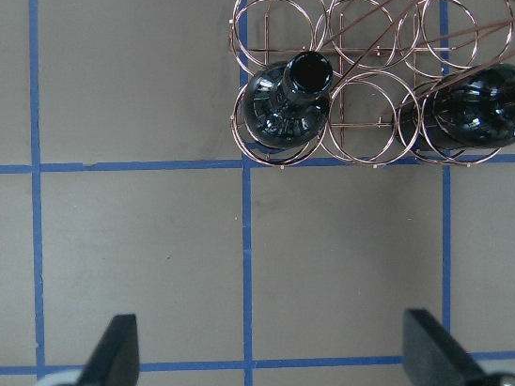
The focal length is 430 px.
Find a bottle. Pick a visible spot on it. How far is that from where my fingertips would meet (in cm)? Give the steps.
Where the fingertips would meet: pixel (268, 321), depth ≈ 16.0 cm
Bottle: pixel (282, 120), depth ≈ 33.6 cm
Forward = object depth - fingertip depth = 33.6 - 16.0 = 17.6 cm
Right of the fingertips ≈ 2.3 cm
Down from the fingertips ≈ -8.9 cm
Distance = √(forward² + right² + down²) = √(17.6² + 2.3² + (-8.9)²) = 19.9 cm
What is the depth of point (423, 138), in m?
0.420
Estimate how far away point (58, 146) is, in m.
0.504
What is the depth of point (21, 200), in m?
0.505
